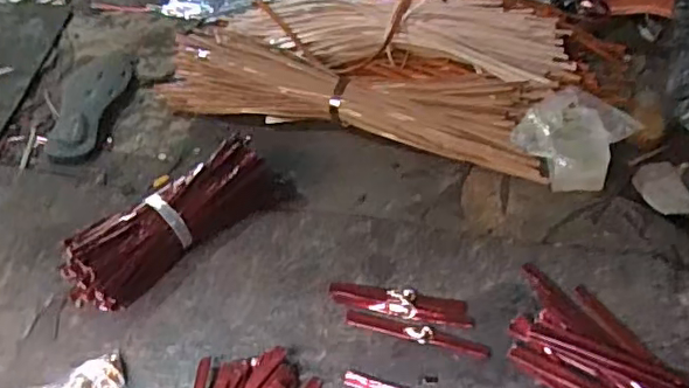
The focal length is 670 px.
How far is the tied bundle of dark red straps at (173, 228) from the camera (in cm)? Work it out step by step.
Endpoints: (69, 291), (265, 168)
Physical size ≈ 26.3 cm
Apparent size = √((265 - 69)² + (291 - 168)²) = 231 px
Distance from the camera = focal length × physical size / apparent size = 670 × 26.3 / 231 = 76.3 cm
